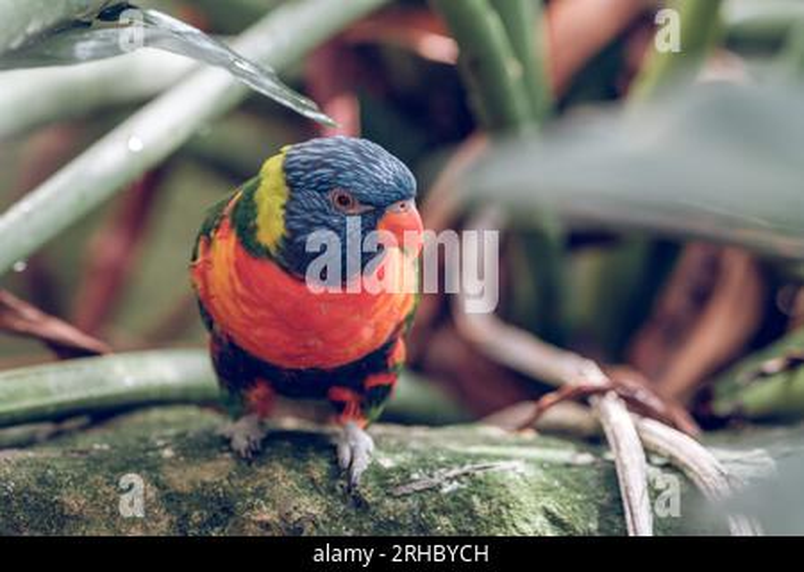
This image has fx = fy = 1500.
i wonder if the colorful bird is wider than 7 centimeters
Yes
